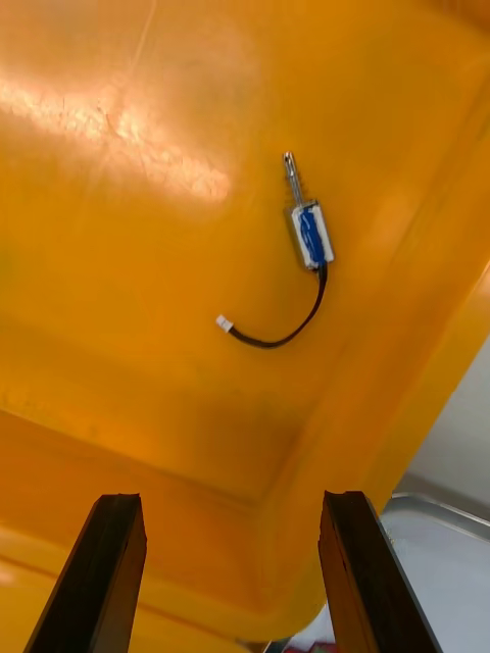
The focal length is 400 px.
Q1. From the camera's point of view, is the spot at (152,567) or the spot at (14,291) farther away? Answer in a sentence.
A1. Depth comparison of the spot at (14,291) and the spot at (152,567): the farther is the spot at (14,291).

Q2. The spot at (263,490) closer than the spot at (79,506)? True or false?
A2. false

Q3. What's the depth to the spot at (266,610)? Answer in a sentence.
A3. The camera is separated from the spot at (266,610) by 17.8 centimeters.

